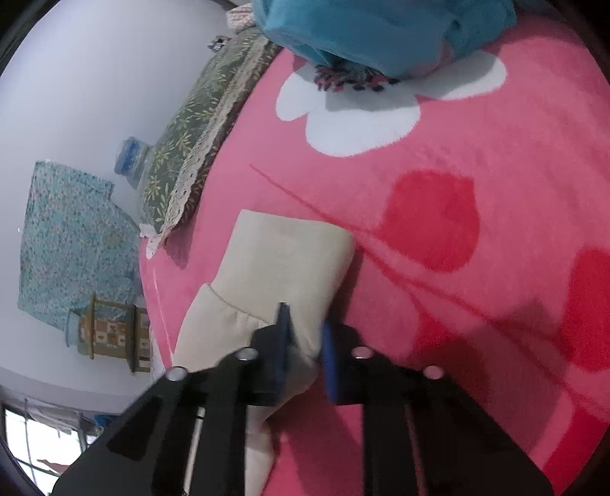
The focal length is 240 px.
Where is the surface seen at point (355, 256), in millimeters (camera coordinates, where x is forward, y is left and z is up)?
(100, -23, -2)

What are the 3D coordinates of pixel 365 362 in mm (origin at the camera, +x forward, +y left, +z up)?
(69, -21, -36)

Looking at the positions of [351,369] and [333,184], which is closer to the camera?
[351,369]

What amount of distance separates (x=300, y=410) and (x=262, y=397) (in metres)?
0.050

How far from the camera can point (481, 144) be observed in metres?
0.068

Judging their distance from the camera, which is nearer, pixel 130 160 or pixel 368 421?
pixel 368 421

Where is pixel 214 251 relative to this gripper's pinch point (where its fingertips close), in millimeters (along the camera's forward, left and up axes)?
(57, 74, 37)

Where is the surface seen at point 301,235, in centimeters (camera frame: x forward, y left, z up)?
(10.9, 0.0, 0.8)

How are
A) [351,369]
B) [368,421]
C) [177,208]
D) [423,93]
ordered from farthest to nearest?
1. [177,208]
2. [423,93]
3. [351,369]
4. [368,421]

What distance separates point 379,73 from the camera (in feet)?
0.383

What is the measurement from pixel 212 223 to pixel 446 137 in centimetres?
19.5

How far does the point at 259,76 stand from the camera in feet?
0.925

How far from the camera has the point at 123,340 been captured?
131.1cm

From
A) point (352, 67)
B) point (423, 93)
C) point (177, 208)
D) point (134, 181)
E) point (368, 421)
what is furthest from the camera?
point (134, 181)

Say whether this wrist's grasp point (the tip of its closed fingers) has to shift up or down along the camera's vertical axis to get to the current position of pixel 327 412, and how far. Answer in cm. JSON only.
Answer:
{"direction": "down", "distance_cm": 3.6}

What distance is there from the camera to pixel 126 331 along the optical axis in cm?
116.4

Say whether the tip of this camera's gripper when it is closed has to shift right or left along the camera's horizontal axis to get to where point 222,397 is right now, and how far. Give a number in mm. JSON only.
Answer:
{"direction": "left", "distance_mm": 23}

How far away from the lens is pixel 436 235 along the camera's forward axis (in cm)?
7.7

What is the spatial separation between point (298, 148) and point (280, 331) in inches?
4.75

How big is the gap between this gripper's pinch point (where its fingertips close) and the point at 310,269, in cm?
4.0

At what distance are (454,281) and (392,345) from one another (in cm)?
3.3

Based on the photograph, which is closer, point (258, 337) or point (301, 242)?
point (258, 337)

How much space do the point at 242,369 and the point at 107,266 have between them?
73.89 inches

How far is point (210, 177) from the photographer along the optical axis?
24.4cm

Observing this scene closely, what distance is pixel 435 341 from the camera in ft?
0.224

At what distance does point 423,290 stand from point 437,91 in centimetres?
10.2

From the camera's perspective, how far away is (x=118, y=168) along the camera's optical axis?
3.433ft
